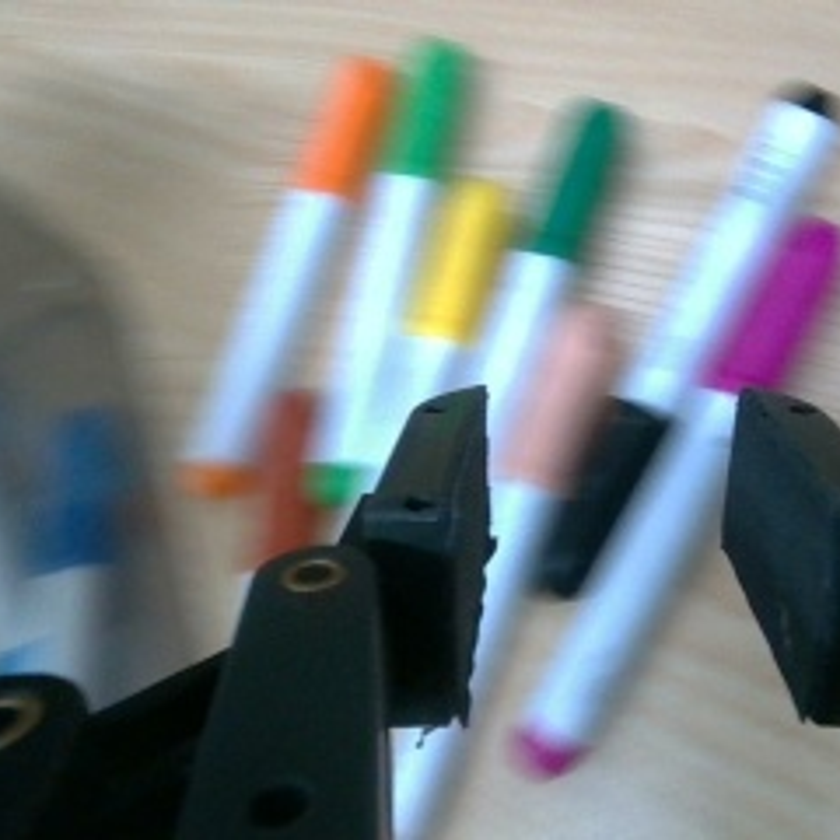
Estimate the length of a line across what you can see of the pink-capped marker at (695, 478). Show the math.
Real size ~ 13.5 cm
Edge pixels: (530, 769), (838, 227)
Size in pixels = sqrt((838 - 530)**2 + (769 - 227)**2) = 623 px
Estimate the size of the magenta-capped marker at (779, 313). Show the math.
Real size ~ 4.3 cm
Edge pixels: (739, 389), (828, 222)
Size in pixels = sqrt((828 - 739)**2 + (389 - 222)**2) = 189 px
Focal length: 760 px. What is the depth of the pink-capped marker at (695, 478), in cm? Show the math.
Depth = focal length * real size / size in pixels = 760 * 13.5 / 623 = 16.5 cm
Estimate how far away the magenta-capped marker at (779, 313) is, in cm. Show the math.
Depth = focal length * real size / size in pixels = 760 * 4.3 / 189 = 17.3 cm
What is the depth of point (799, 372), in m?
0.18
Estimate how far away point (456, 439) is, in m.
0.09
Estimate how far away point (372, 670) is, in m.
0.06
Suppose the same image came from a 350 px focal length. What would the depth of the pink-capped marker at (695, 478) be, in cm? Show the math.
Depth = focal length * real size / size in pixels = 350 * 13.5 / 623 = 7.6 cm
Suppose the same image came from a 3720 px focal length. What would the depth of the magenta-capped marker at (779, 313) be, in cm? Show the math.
Depth = focal length * real size / size in pixels = 3720 * 4.3 / 189 = 84.6 cm
